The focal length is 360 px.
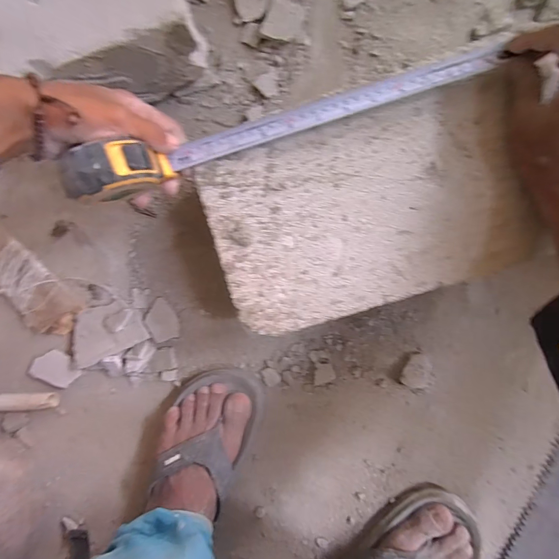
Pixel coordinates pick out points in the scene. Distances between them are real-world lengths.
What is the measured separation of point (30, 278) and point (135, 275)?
141 mm

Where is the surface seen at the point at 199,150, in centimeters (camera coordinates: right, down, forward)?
(-7.6, -12.2, 34.1)

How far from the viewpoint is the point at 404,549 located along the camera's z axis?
0.402 meters

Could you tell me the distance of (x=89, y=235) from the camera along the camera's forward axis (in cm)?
48.6

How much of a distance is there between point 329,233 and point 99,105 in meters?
0.218

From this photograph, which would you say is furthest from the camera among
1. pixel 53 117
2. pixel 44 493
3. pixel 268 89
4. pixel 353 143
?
pixel 44 493

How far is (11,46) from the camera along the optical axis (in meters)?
0.355

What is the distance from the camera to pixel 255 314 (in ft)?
1.136

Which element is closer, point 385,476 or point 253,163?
point 253,163

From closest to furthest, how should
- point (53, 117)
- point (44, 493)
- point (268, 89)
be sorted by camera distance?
point (53, 117), point (268, 89), point (44, 493)

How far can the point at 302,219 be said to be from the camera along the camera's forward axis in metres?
0.339

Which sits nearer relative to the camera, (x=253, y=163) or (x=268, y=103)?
(x=253, y=163)

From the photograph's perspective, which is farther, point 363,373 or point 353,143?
point 363,373

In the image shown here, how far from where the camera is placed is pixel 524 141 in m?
0.296

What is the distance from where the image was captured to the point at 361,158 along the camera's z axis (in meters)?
0.331

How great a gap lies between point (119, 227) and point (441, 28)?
45.9 centimetres

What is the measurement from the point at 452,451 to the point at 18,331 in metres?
0.596

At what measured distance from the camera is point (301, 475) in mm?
464

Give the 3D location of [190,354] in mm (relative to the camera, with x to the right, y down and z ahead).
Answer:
(-118, 99, 476)

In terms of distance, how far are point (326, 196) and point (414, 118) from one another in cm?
10.4

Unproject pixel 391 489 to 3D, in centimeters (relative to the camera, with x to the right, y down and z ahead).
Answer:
(13.9, 26.0, 44.5)

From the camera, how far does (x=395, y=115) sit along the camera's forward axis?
0.327 meters

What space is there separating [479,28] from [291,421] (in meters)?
0.516
